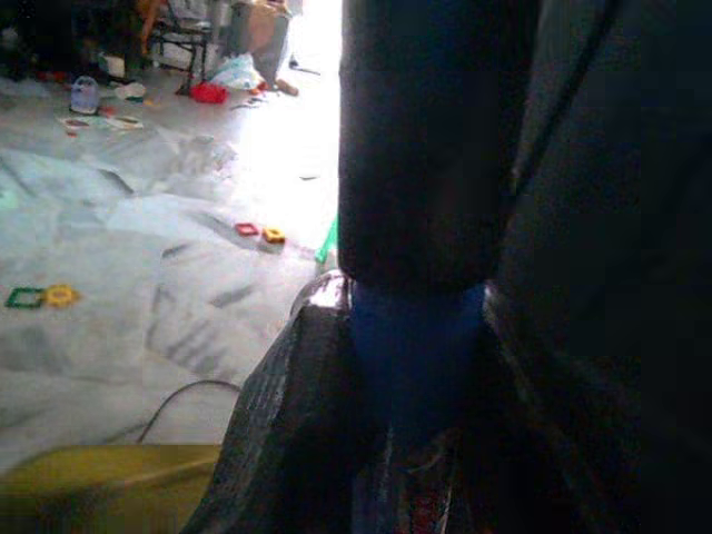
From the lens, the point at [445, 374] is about 6.9 centimeters away.
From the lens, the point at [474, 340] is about 6.9 centimeters away.
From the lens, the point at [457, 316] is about 6.5 centimeters away.
